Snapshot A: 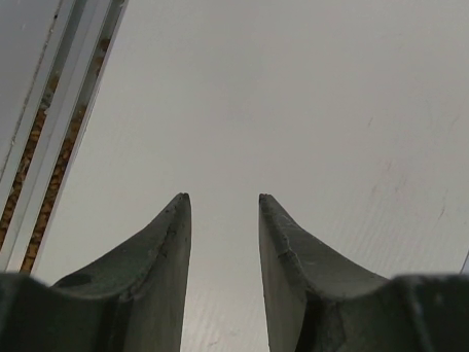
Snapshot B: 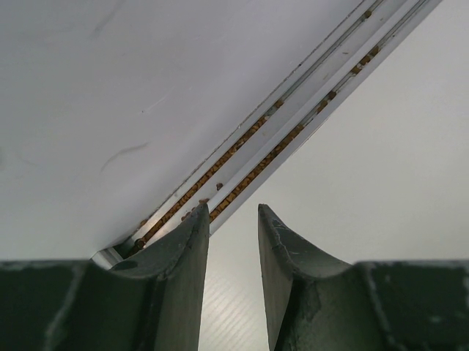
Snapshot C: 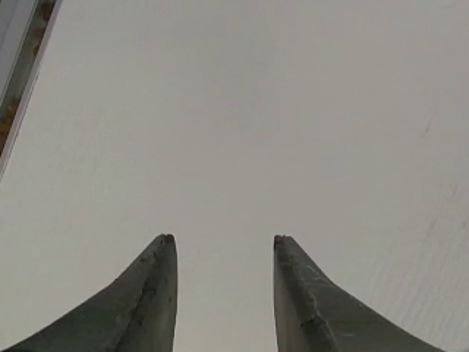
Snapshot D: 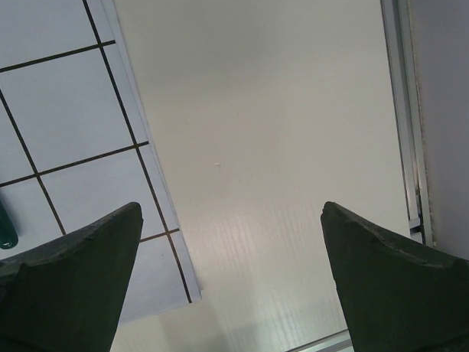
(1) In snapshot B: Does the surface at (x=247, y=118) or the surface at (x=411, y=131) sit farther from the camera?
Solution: The surface at (x=247, y=118).
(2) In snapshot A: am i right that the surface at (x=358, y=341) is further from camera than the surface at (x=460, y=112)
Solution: No.
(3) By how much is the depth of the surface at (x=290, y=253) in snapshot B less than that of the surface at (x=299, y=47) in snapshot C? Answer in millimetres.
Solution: 181mm.
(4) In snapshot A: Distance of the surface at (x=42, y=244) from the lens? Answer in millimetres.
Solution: 278mm.
